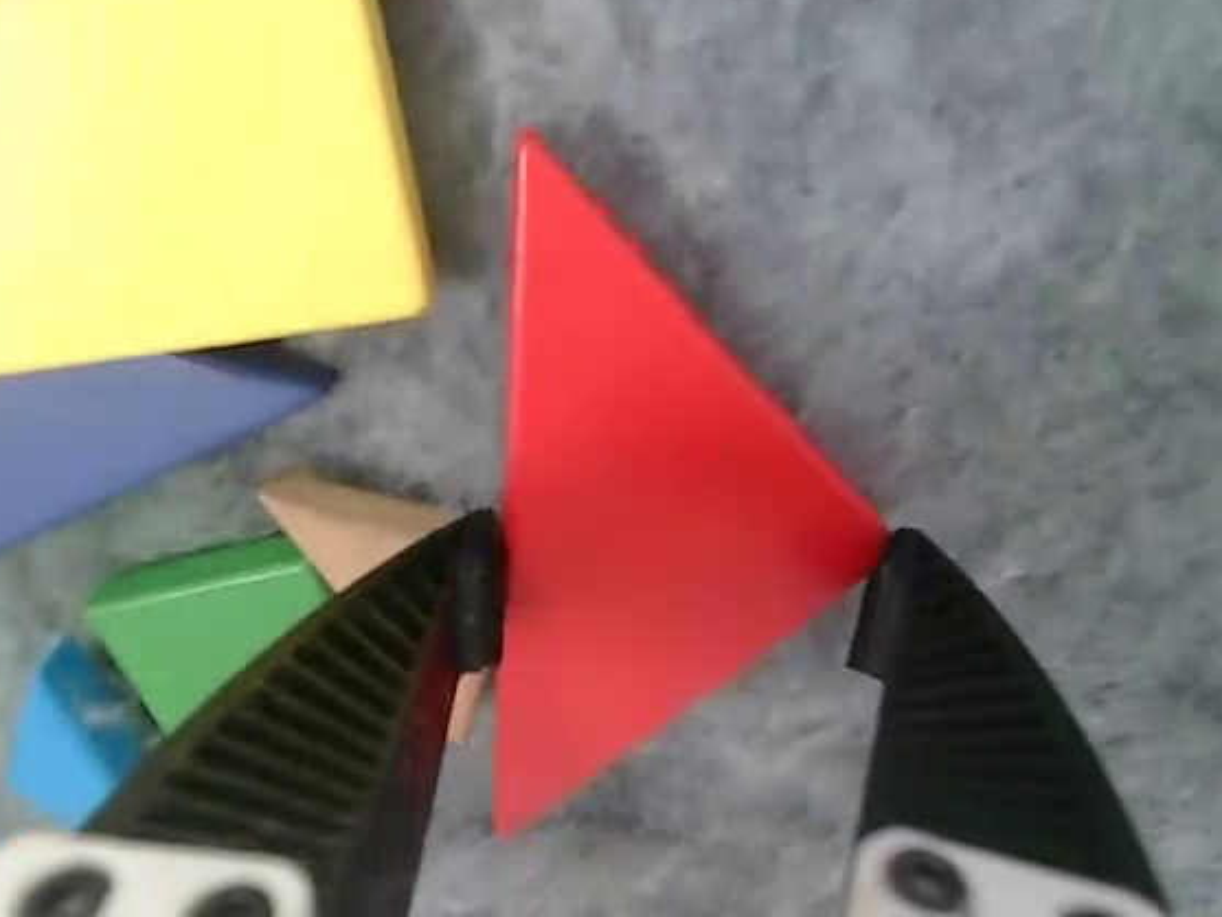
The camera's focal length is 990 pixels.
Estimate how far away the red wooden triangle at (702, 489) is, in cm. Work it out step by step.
Real size ≈ 4.1 cm
Edges: (507, 483), (860, 495)
Apparent size = √((860 − 507)² + (495 − 483)²) = 353 px
Depth = focal length × real size ÷ apparent size = 990 × 4.1 ÷ 353 = 11.5 cm
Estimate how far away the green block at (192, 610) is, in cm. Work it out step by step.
Real size ≈ 3.1 cm
Edges: (122, 670), (281, 535)
Apparent size = √((281 − 122)² + (670 − 535)²) = 209 px
Depth = focal length × real size ÷ apparent size = 990 × 3.1 ÷ 209 = 14.7 cm
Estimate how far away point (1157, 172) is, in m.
0.11
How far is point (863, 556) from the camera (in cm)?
12.0
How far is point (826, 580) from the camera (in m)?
0.12
